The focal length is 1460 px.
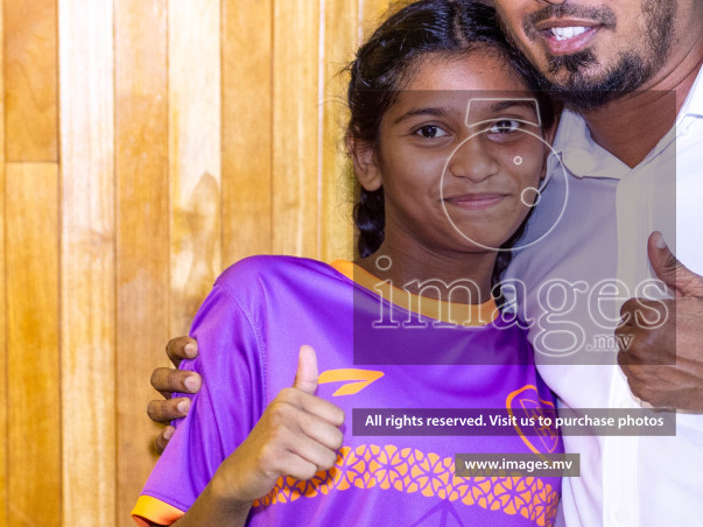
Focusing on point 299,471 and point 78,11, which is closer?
point 299,471

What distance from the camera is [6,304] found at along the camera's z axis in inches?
82.2

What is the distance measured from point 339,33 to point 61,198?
1.47ft

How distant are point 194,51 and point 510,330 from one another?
690 millimetres

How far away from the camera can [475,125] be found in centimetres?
157

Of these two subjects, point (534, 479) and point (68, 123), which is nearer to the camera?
point (534, 479)

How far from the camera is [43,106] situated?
6.76 feet

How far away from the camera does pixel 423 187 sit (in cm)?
156

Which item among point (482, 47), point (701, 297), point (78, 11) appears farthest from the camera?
point (78, 11)

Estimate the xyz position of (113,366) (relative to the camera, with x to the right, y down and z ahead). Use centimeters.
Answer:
(-33, 14, 208)

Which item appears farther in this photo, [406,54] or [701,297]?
[406,54]

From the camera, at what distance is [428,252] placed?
1.61 meters

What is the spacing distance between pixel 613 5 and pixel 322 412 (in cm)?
52

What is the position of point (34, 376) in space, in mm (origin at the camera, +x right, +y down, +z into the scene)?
(-438, 157, 2091)

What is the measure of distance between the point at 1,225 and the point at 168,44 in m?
0.34

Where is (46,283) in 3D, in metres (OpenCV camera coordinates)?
(-0.42, 0.03, 2.08)

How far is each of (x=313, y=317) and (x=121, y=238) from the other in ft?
1.92

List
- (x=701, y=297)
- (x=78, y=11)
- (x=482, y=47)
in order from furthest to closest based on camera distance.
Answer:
(x=78, y=11), (x=482, y=47), (x=701, y=297)

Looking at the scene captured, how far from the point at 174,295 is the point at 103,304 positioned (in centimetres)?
10

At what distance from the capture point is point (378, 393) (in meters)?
1.53

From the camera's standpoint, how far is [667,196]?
1520 mm

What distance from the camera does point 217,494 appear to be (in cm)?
140

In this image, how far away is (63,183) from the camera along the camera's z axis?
2.07 metres
